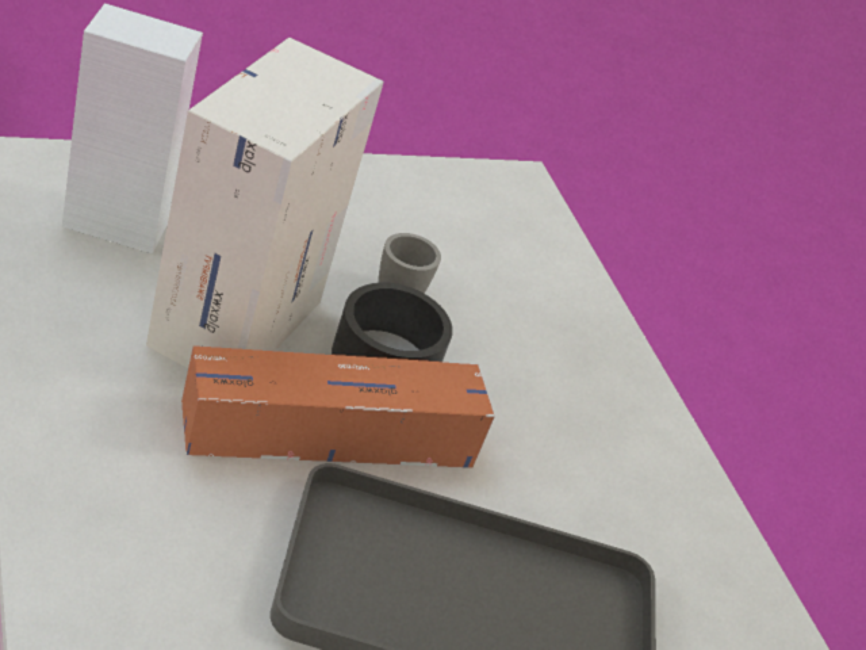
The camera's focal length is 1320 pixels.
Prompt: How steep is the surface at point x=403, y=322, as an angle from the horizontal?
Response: ~90°

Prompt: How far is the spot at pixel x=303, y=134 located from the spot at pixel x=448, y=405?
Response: ~23 centimetres

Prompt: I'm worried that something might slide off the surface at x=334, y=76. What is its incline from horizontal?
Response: ~0°

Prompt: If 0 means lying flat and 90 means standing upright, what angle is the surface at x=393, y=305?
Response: ~90°

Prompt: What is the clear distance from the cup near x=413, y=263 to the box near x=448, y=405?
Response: ~12 centimetres

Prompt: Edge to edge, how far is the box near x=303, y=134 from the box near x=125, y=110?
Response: ~6 centimetres

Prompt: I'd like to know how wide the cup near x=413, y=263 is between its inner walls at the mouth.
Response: ~4 centimetres

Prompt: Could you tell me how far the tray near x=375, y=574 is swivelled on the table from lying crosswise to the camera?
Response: ~7°

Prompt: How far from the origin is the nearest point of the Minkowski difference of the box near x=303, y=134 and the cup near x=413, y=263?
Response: ~5 centimetres

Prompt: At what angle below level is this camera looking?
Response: ~38°

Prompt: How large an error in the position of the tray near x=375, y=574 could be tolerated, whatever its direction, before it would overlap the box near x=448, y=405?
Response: ~2 centimetres

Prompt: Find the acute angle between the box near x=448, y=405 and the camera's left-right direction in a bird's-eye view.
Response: ~12°

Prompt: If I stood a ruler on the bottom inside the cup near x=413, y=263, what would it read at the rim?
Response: ~5 centimetres

